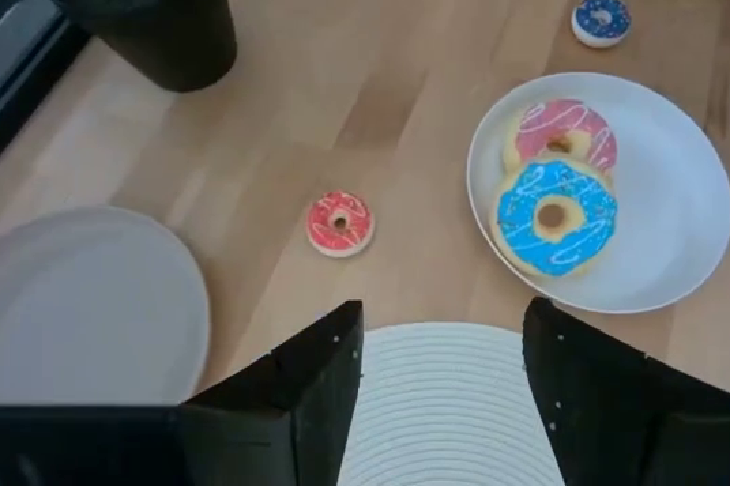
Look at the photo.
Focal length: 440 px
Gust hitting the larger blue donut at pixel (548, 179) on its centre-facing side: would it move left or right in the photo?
right
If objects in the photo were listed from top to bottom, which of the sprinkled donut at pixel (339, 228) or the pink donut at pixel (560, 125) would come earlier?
the pink donut
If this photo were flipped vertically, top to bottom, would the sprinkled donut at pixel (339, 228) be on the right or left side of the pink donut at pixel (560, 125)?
left
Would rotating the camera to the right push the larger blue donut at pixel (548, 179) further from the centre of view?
no
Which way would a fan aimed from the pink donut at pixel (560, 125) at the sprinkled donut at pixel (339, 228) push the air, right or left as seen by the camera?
left
